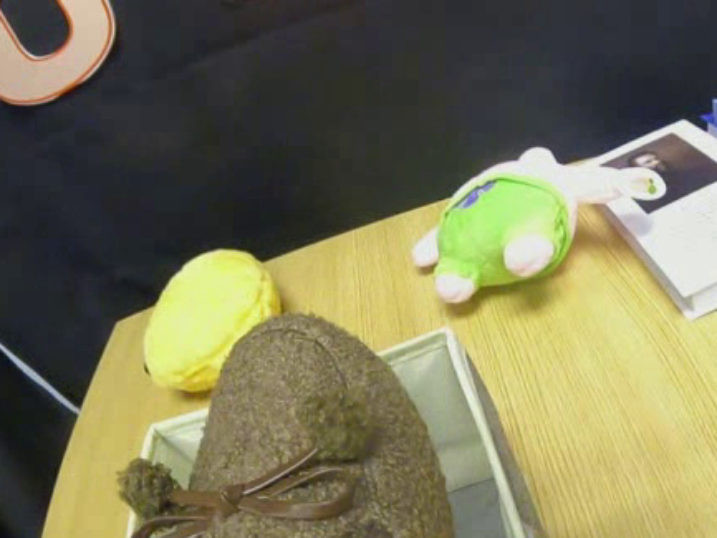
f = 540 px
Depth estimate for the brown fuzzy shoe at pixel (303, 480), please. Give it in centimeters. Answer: I'd say 13.5 cm.
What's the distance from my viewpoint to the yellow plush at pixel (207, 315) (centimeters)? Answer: Close to 54.7 cm.
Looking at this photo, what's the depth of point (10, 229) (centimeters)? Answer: That's 84.7 cm.
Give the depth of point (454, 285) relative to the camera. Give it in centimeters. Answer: 50.4 cm from the camera.
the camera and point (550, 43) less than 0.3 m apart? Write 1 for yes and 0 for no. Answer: 0
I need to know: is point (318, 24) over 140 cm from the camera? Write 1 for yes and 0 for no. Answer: 0
